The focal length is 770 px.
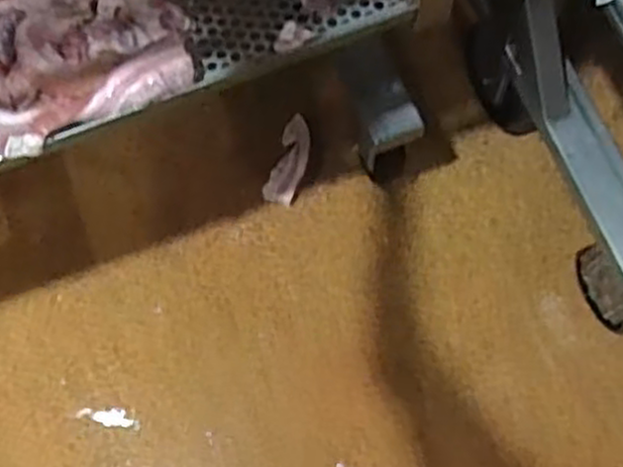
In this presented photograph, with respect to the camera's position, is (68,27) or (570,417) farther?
(570,417)

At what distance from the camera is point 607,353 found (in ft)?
4.161

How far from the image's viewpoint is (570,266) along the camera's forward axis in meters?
1.296

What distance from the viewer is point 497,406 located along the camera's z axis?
1238 millimetres

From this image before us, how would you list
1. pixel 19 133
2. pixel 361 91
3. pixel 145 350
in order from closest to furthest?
pixel 19 133 < pixel 361 91 < pixel 145 350

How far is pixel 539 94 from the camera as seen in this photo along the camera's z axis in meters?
1.107

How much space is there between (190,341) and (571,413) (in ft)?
2.049

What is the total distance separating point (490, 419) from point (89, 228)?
0.756 metres

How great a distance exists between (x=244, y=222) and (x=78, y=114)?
0.550 m

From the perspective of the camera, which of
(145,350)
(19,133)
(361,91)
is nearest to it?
(19,133)

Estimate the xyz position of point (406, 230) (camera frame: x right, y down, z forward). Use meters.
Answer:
(0.162, -0.006, 1.322)

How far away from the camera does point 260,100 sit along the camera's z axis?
1400 millimetres

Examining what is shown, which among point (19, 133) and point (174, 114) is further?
point (174, 114)

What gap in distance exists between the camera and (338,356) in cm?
127.1

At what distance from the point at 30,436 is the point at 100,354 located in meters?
0.172

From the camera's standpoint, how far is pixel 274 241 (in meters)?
1.319

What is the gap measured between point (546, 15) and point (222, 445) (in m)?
0.811

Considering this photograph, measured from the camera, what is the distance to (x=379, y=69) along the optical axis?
1149 mm

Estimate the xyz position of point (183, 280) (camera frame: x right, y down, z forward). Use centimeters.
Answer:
(-22.0, 8.1, 130.9)

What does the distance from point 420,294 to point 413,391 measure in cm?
16.1

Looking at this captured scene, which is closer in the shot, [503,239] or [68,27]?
[68,27]

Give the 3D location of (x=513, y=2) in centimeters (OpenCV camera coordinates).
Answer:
(28.4, -32.6, 109.5)

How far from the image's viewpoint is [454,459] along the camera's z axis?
121.3 centimetres
